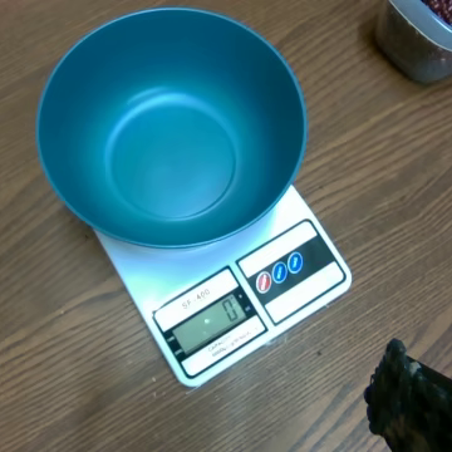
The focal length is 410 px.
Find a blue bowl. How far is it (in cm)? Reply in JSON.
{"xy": [173, 127], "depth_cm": 32.2}
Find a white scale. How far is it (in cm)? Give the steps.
Position in the image: (224, 293)
Endpoints: (141, 314), (313, 214)
Span in pixels = sqrt((313 - 141)**2 + (314 - 214)**2) = 199 px
Physical span ~ 15.2 cm
Depth = focal length * physical span / span in pixels = 410 * 15.2 / 199 = 31.3 cm
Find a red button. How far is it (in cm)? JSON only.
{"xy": [265, 280], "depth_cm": 30.7}
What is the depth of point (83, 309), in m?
0.32
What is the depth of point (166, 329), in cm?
29.6
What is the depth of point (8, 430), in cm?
29.5
